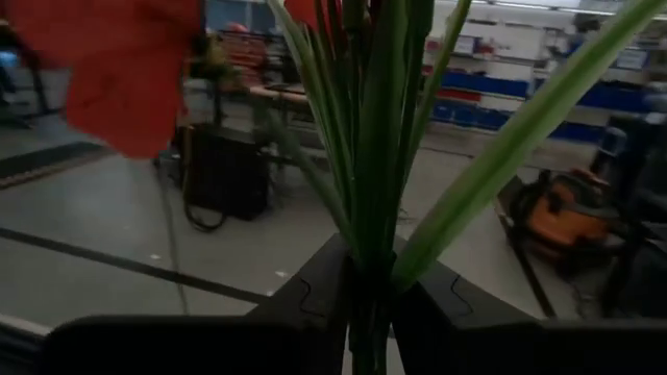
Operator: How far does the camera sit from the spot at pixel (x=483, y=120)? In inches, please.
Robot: Approximately 200.5in.
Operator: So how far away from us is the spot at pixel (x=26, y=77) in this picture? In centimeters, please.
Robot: Maybe 404.6cm.
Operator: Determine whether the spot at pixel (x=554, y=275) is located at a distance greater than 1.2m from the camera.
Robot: yes
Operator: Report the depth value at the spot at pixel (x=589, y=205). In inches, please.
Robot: 85.4in from the camera.
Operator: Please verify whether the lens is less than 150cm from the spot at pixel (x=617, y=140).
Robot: no
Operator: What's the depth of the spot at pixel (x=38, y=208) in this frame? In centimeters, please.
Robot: Depth: 227.9cm.
